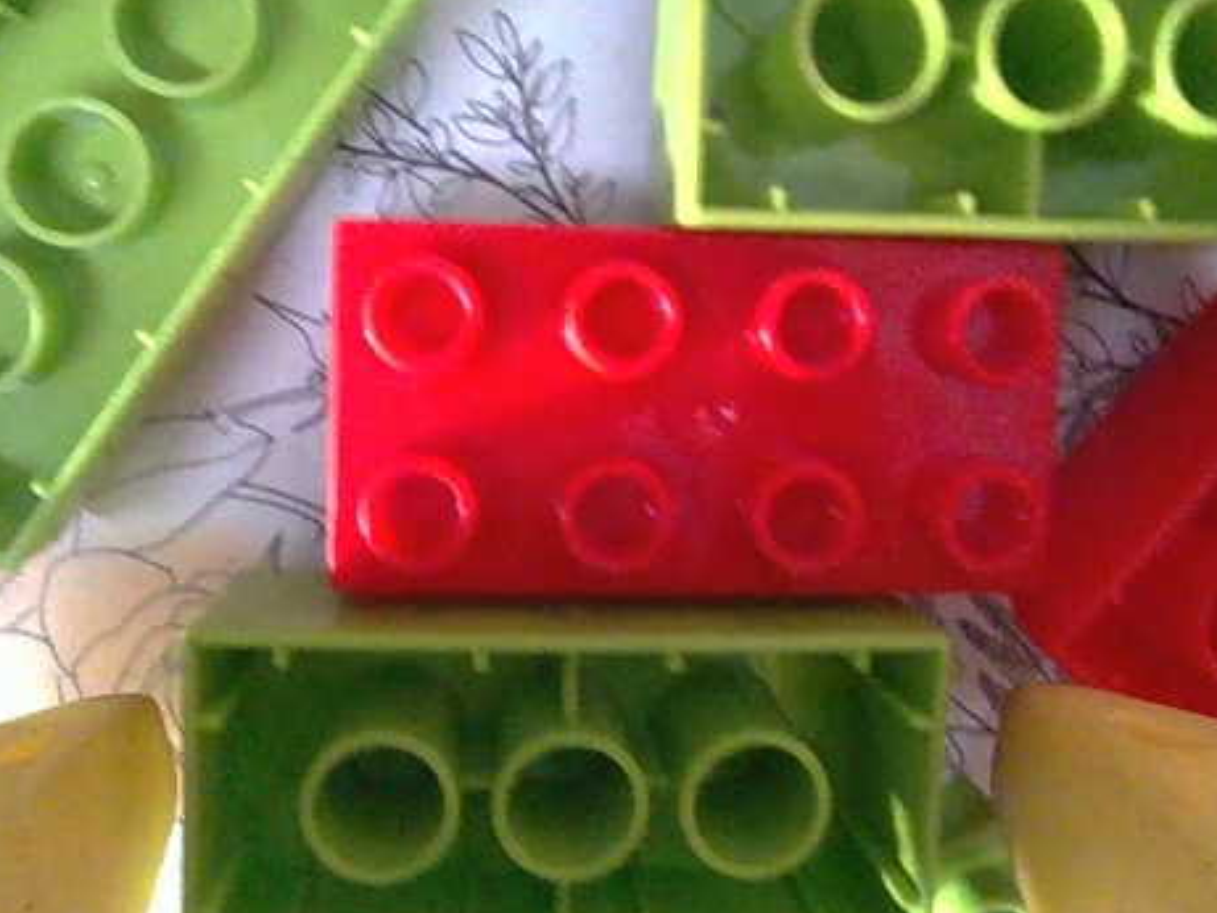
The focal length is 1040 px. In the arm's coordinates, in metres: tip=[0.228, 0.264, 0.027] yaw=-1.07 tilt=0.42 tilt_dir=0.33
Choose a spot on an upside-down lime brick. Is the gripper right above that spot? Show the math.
Upside-down lime brick: pixel (566, 800)
Spot straight below the gripper: (585, 742)
Error right in the image ~ -0.002 m
Error up in the image ~ -0.005 m
Image right, in the arm's axes = (cos(yaw), sin(yaw)) = (cos(-1.07), sin(-1.07)) = (0.480, -0.877)
Image up, in the arm's axes = (-sin(yaw), cos(yaw)) = (0.877, 0.480)
Move = error right * image right + error up * image up = -0.002 * (0.480, -0.877) + (-0.005) * (0.877, 0.480) = (-0.005, -0.001) m
Goal = tip + move = (0.228, 0.264) + (-0.005, -0.001) = (0.223, 0.263) m
Distance to move = sqrt((-0.005)**2 + (-0.001)**2) = 0.005 m
Lined up (within 0.02 m)? 0.005 < 0.02, so yes
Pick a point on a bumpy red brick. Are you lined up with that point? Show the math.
Bumpy red brick: pixel (692, 410)
Spot straight below the gripper: (585, 742)
Error right in the image ~ 0.010 m
Error up in the image ~ 0.030 m
Image right, in the arm's axes = (cos(yaw), sin(yaw)) = (cos(-1.07), sin(-1.07)) = (0.480, -0.877)
Image up, in the arm's axes = (-sin(yaw), cos(yaw)) = (0.877, 0.480)
Move = error right * image right + error up * image up = 0.010 * (0.480, -0.877) + 0.030 * (0.877, 0.480) = (0.031, 0.006) m
Goal = tip + move = (0.228, 0.264) + (0.031, 0.006) = (0.259, 0.270) m
Distance to move = sqrt(0.031**2 + 0.006**2) = 0.032 m
Lined up (within 0.02 m)? 0.032 >= 0.02, so no
